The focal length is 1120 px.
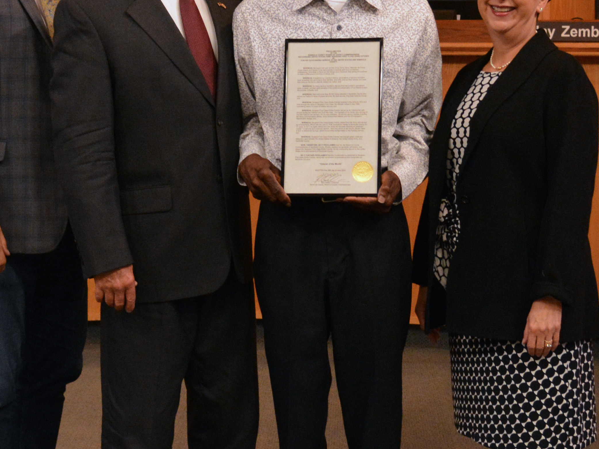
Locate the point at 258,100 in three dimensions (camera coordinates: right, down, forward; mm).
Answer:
(-82, -250, 2256)

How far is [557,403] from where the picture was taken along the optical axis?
220 centimetres

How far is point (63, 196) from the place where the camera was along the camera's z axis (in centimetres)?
238

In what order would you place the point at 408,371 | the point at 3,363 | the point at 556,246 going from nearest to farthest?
the point at 556,246 → the point at 3,363 → the point at 408,371

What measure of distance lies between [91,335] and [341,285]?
9.43 feet

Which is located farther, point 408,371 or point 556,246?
point 408,371

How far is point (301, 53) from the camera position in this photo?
2175 millimetres

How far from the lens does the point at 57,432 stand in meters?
2.83

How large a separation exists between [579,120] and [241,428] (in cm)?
100

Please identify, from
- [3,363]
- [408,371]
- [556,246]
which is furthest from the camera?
[408,371]

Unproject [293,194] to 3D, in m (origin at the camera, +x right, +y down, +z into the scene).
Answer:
(-0.01, -0.06, 2.17)

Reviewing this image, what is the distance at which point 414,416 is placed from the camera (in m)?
3.77

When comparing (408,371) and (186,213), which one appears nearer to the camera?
(186,213)

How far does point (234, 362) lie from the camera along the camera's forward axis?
245cm

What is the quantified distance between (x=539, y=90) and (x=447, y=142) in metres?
0.22

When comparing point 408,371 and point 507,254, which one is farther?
point 408,371

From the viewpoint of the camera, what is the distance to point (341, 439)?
11.6 feet

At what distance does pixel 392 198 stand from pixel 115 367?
0.69 m

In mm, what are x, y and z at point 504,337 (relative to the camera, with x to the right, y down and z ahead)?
(395, 217, 2141)

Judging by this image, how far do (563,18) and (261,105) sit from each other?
211 inches

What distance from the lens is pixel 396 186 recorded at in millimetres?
2159

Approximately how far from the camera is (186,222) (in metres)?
2.27

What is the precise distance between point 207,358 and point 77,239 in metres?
0.40
